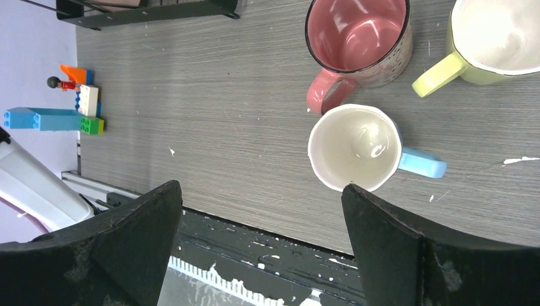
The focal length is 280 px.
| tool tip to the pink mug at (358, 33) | 27.1 cm. |
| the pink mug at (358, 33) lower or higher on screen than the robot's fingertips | Higher. |
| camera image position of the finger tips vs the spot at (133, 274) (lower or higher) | Higher. |
